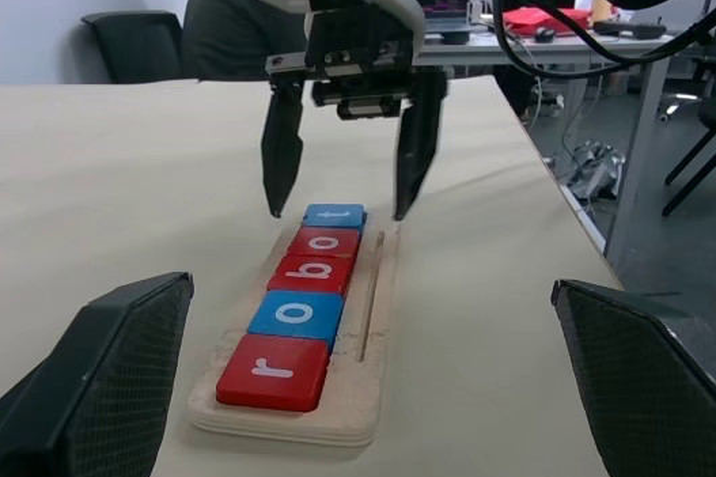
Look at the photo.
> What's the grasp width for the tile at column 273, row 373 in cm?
3.2
